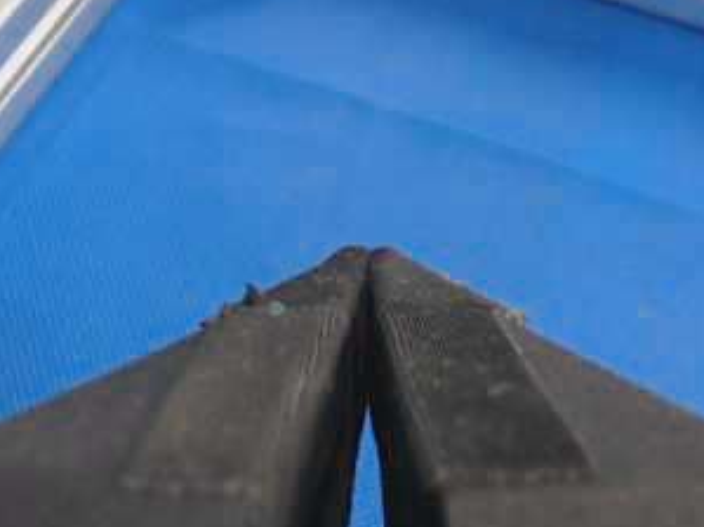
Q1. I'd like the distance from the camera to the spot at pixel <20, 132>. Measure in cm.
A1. ~30.5 centimeters.

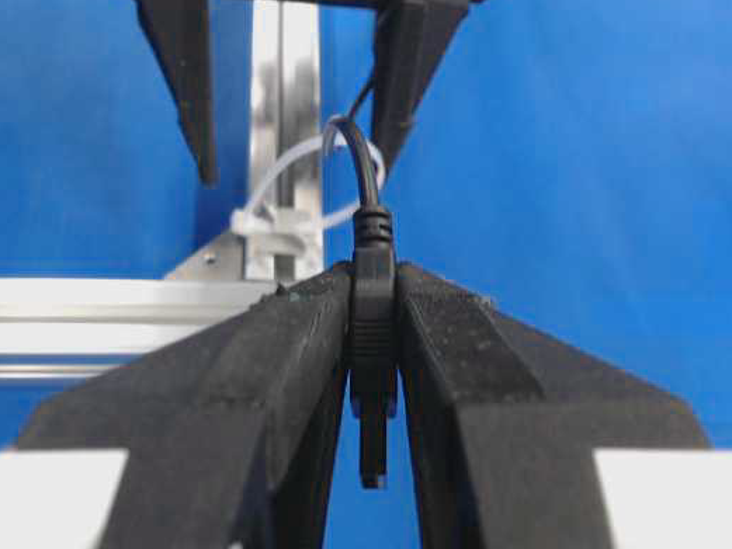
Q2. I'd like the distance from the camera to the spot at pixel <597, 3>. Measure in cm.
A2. ~49.1 centimeters.

